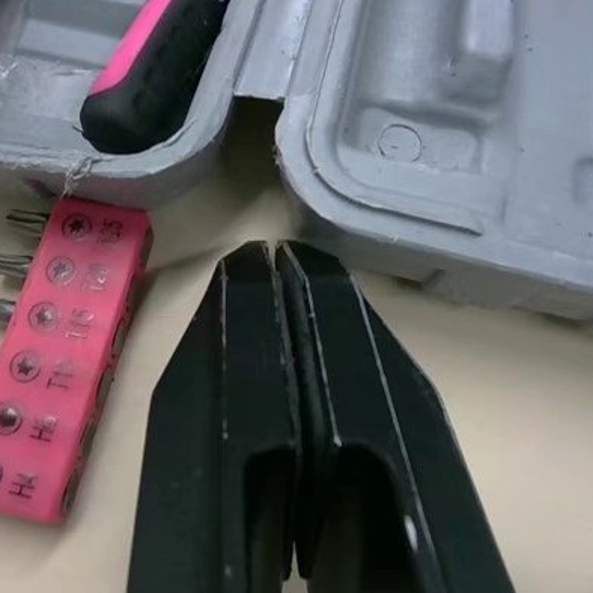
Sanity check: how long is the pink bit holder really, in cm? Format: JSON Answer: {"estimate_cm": 4.9}
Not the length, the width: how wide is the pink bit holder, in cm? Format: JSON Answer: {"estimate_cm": 1.7}
